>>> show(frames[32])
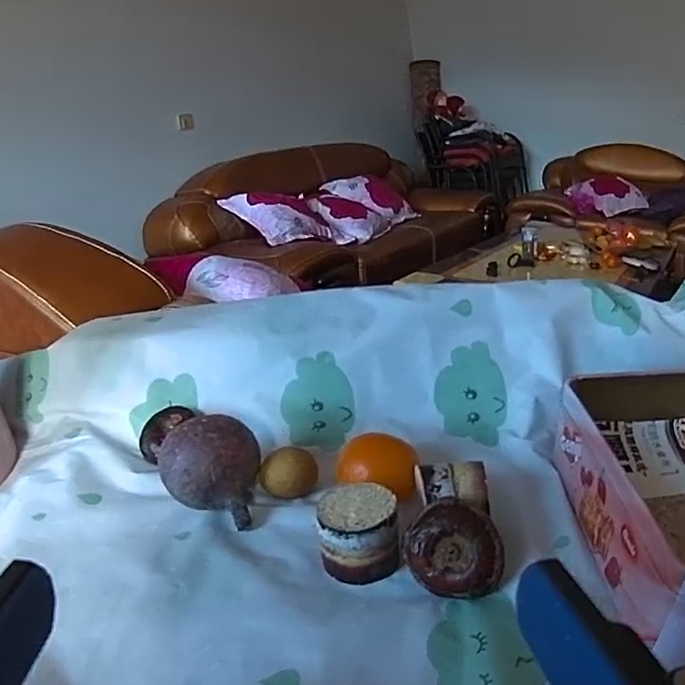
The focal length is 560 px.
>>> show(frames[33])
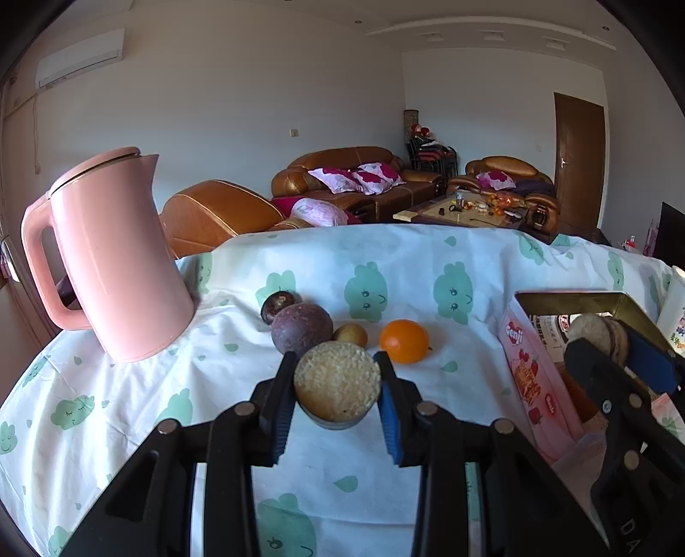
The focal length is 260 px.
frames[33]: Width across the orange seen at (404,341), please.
1.6 inches
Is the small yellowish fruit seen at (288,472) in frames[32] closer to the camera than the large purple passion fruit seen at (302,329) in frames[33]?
no
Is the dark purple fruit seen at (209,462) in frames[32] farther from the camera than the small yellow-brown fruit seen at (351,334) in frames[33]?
yes
